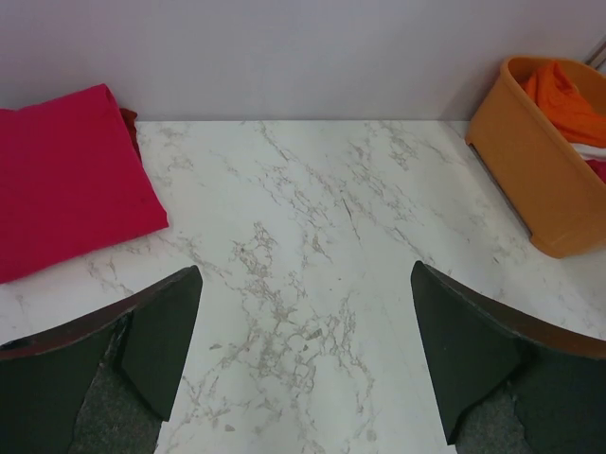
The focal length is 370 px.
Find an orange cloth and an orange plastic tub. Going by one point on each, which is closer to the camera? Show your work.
Orange cloth: at (556, 95), depth ≈ 67.9 cm
Orange plastic tub: at (556, 193), depth ≈ 60.4 cm
Compare the depths: 60.4 < 67.9
Closer to the camera: orange plastic tub
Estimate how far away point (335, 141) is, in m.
0.70
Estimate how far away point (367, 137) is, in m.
0.72
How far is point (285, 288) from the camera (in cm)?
51.1
